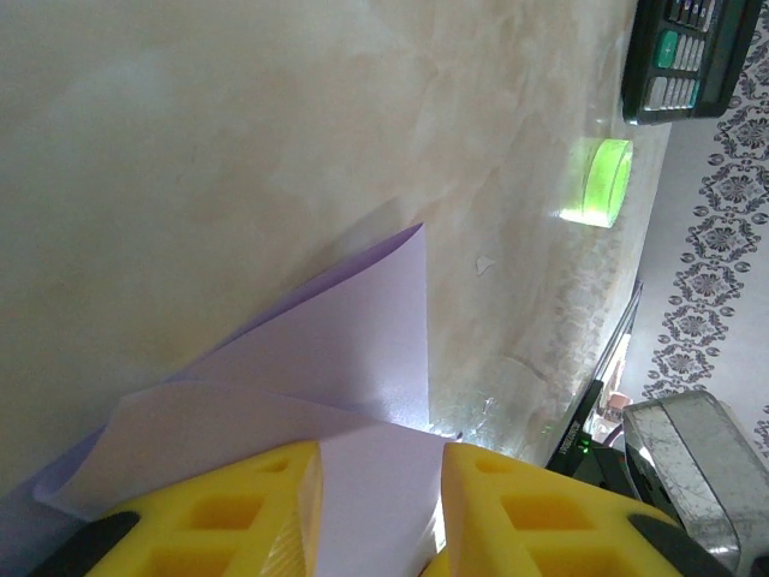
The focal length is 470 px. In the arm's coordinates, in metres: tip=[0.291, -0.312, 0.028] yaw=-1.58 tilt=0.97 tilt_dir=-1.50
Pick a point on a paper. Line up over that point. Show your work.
Paper: at (361, 337)
Going straight down, the gripper lands at: (325, 437)
Gap right in the image ≈ 0.015 m
Gap up in the image ≈ 0.017 m
Image right, in the arm's axes = (cos(yaw), sin(yaw)) = (cos(-1.58), sin(-1.58)) = (-0.009, -1.000)
Image up, in the arm's axes = (-sin(yaw), cos(yaw)) = (1.000, -0.009)
Move = gap right * image right + gap up * image up = 0.015 * (-0.009, -1.000) + 0.017 * (1.000, -0.009) = (0.017, -0.015) m
Goal = tip + move = (0.291, -0.312) + (0.017, -0.015) = (0.308, -0.327) m
Distance to move = sqrt(0.017^2 + (-0.015)^2) = 0.023 m
Lined up already (within 0.02 m)? 0.023 >= 0.02, so no
